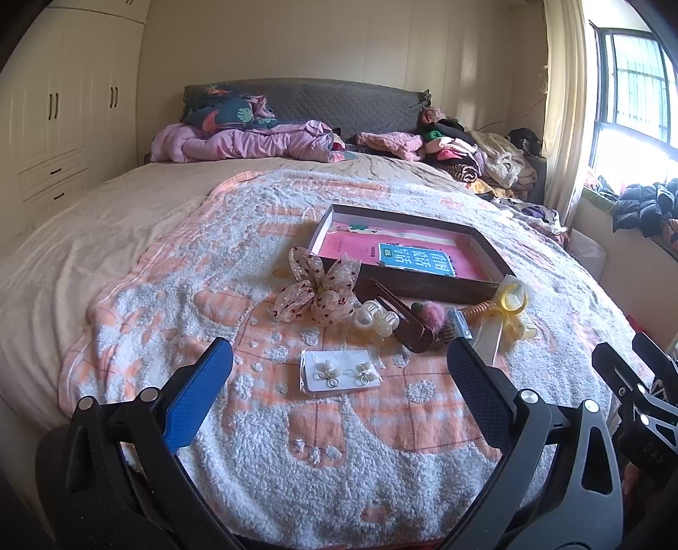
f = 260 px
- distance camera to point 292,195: 25.5 inches.
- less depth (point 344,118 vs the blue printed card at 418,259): The blue printed card at 418,259.
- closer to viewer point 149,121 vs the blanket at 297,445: The blanket at 297,445.
